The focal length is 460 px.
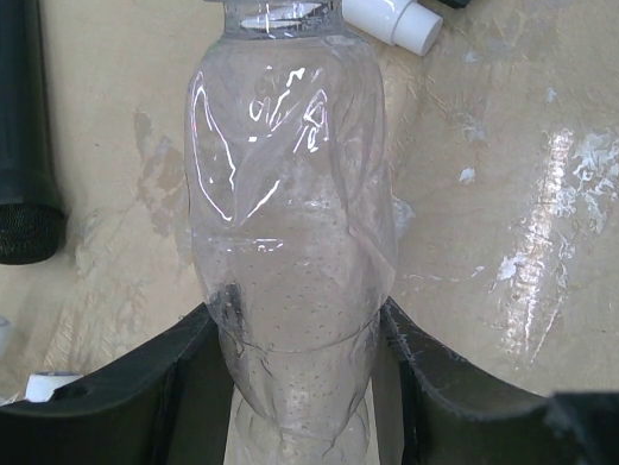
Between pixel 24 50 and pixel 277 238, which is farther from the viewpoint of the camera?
pixel 24 50

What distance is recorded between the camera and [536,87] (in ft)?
0.896

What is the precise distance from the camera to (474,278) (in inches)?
10.41

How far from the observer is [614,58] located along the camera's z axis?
10.46 inches

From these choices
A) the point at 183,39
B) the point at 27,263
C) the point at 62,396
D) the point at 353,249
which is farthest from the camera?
the point at 183,39

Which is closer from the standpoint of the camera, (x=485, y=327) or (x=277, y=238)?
(x=277, y=238)

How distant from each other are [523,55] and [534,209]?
98 mm

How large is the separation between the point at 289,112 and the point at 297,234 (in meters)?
0.023

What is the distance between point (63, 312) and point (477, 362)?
267 millimetres

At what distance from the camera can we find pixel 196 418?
9.7 cm

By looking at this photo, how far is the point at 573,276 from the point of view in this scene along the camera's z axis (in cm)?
25.3

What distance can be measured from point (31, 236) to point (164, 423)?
0.264 meters

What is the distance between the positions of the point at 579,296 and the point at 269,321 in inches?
8.78

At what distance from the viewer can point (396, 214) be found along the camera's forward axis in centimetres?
28.0

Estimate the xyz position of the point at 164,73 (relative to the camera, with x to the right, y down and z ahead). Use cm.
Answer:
(-10.3, -11.3, 33.0)

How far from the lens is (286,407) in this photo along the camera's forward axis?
10.3cm

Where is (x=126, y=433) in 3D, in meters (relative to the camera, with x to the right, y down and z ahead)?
(-0.025, 0.027, 0.063)

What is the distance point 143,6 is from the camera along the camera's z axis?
1.124 feet

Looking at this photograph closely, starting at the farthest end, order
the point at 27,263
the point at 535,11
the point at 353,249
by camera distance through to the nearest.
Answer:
the point at 27,263 > the point at 535,11 > the point at 353,249

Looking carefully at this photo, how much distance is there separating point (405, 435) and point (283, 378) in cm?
3.0

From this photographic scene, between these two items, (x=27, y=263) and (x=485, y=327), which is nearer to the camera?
(x=485, y=327)

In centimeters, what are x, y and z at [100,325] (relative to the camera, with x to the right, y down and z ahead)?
(-13.7, 6.1, 31.0)

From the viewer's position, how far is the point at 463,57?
28.5cm
